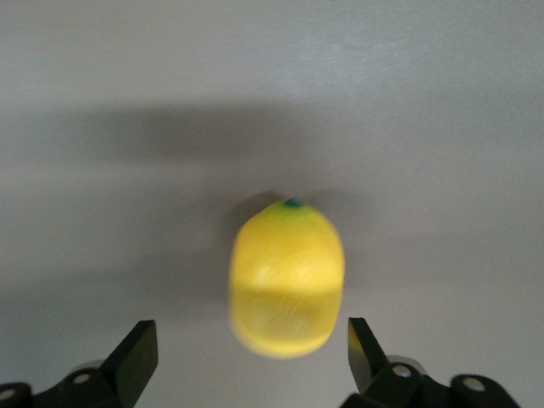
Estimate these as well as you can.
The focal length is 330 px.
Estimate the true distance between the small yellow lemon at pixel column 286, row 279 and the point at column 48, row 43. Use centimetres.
about 17.1 centimetres

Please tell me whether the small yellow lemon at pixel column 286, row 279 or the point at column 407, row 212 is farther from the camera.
the point at column 407, row 212

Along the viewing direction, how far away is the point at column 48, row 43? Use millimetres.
about 169 millimetres

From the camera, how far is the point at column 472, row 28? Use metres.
about 0.172 metres

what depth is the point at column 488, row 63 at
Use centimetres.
about 17.8 centimetres

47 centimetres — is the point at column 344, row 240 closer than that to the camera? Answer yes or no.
yes

